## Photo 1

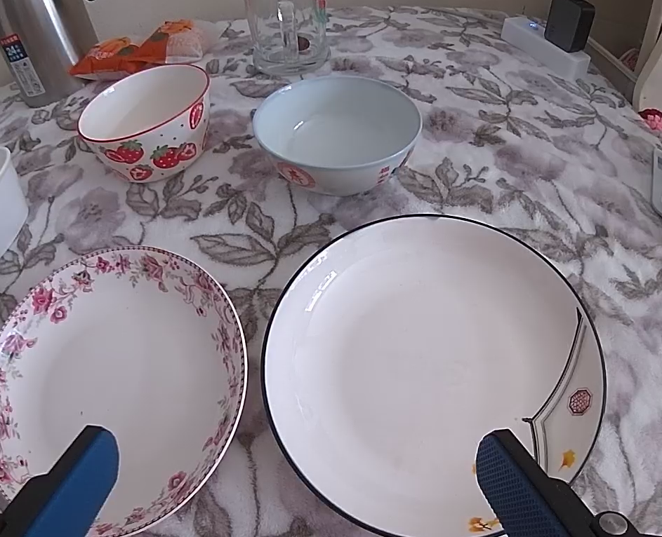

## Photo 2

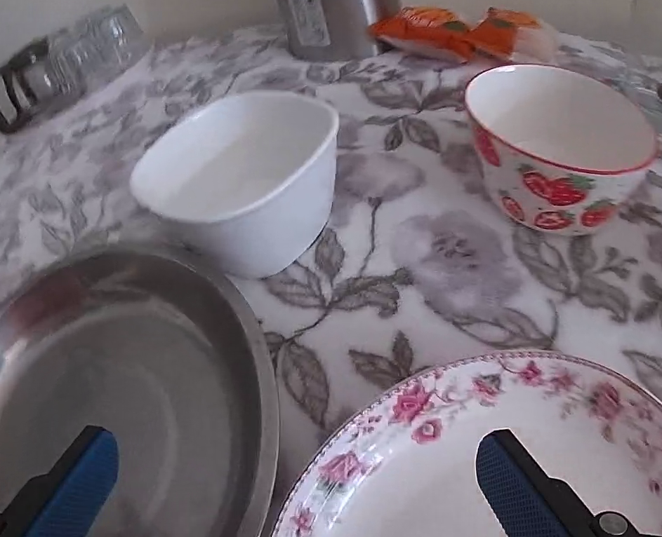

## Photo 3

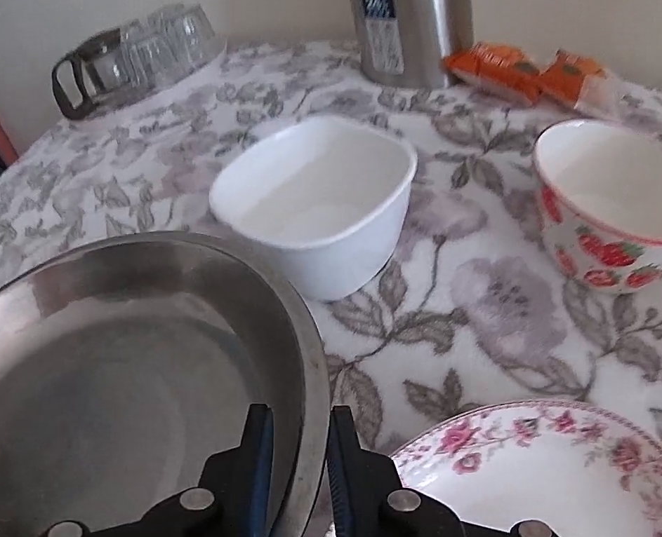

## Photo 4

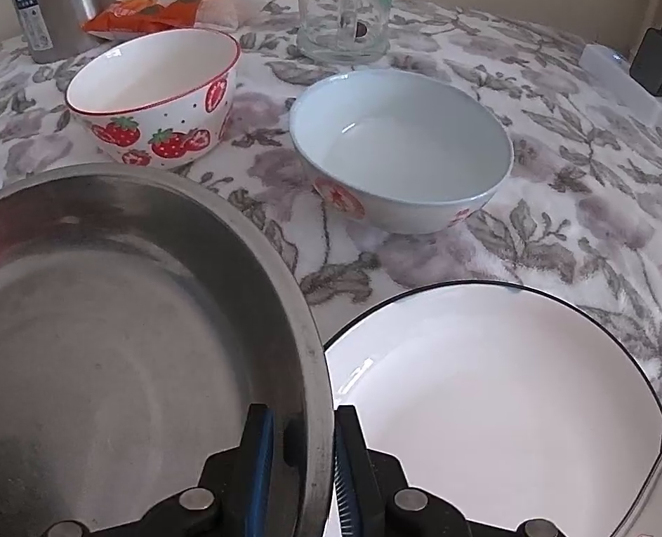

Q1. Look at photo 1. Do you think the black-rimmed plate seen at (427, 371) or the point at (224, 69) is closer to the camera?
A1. Closer: the black-rimmed plate seen at (427, 371)

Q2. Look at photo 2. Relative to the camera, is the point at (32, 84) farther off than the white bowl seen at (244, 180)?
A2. yep

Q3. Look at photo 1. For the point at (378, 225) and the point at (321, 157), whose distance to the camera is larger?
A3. The point at (321, 157) is further.

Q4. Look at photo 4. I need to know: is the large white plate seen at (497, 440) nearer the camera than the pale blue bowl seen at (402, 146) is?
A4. yep

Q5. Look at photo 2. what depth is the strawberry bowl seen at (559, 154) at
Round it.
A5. About 26 centimeters from the camera.

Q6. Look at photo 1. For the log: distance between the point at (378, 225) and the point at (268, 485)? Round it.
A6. Looks like 16 centimeters.

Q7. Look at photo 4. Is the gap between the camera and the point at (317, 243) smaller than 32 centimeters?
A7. yep

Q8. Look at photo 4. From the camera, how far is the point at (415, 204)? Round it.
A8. Looks like 17 centimeters.

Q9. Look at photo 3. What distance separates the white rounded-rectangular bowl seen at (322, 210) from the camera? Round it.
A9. 30 centimeters, roughly.

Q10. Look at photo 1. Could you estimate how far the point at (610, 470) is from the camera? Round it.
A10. 19 centimeters.

